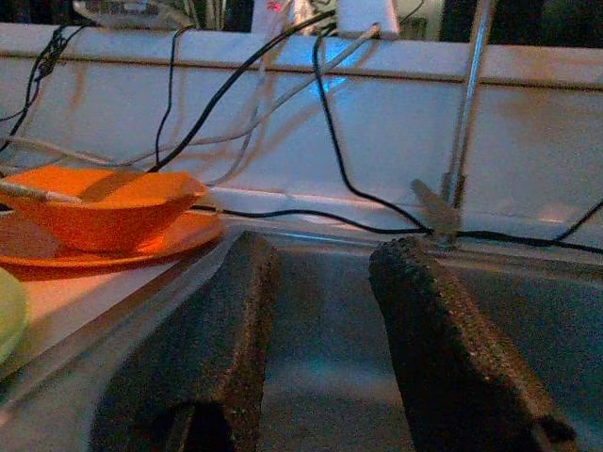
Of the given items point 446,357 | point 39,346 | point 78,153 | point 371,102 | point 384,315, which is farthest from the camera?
point 78,153

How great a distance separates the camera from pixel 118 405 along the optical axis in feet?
0.621

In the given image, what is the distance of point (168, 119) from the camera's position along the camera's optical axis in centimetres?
50.2

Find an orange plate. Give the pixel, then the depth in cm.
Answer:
(115, 257), 33.3 cm

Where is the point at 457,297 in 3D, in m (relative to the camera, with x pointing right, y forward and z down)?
(0.030, 0.072, 0.015)

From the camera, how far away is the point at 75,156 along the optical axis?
0.538 meters

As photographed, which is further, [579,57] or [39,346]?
[579,57]

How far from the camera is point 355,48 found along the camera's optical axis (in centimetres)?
40.9

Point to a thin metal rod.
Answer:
(461,121)

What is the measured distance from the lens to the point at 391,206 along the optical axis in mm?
466

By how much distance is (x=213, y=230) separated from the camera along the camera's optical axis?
39.2cm

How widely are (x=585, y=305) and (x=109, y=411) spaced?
433mm

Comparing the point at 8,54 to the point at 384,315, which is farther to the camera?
the point at 8,54

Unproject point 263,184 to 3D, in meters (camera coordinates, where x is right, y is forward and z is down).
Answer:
(-0.052, 0.519, -0.050)

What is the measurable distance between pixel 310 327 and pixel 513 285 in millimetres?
225

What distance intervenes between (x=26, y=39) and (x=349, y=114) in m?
0.446

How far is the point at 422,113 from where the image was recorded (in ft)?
1.480

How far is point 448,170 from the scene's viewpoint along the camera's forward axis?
435 mm

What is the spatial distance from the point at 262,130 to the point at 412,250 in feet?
1.401
